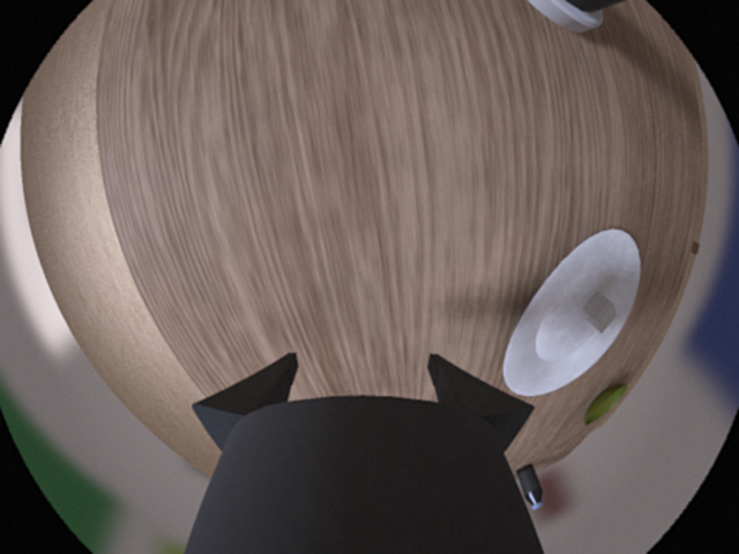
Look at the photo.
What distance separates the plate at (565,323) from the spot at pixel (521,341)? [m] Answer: It's about 0.062 m.
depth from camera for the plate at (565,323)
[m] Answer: Somewhere near 0.174 m.
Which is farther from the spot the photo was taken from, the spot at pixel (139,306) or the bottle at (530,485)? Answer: It's the spot at pixel (139,306).
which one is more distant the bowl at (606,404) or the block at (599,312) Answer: The bowl is the more distant one.
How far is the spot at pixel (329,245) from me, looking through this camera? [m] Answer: Close to 0.143 m.
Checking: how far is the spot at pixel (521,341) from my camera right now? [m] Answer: It's about 0.166 m away.
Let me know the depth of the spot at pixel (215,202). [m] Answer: It's about 0.128 m away.
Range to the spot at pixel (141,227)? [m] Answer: Depth: 0.130 m.
